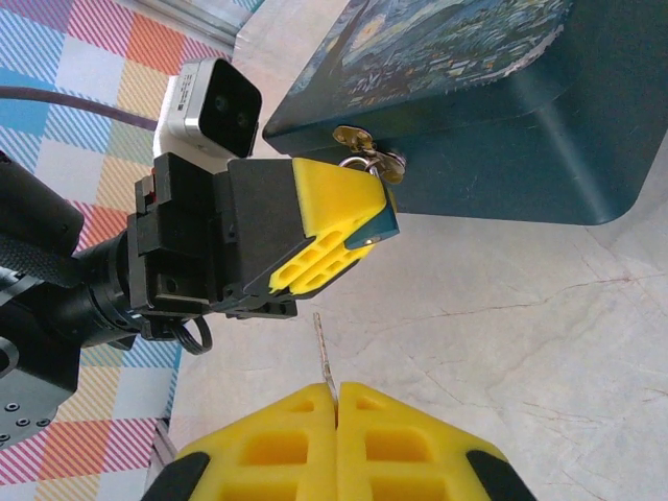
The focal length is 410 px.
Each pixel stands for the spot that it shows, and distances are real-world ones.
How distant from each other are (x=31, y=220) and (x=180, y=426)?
0.518m

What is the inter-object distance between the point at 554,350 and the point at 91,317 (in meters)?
0.232

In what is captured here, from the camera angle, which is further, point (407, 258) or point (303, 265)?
point (407, 258)

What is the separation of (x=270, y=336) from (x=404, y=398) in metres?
0.196

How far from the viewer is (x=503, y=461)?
0.200ft

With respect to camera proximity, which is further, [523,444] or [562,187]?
[523,444]

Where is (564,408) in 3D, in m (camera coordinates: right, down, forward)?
(0.107, 0.072, 0.186)

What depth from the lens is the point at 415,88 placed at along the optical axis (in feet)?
0.445

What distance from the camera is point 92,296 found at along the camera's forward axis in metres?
0.207

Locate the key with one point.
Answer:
(324, 349)

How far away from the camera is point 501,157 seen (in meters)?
0.141

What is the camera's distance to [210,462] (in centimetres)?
6.2

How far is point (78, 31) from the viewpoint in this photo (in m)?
0.666

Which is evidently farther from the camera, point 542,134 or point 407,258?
point 407,258

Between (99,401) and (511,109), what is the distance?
0.762 metres

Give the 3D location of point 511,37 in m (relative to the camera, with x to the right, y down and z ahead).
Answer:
(0.050, -0.059, 0.111)

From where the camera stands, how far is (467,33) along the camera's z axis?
0.130 metres

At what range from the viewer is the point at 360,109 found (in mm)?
160

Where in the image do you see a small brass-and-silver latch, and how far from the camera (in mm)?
[371, 154], 177 mm
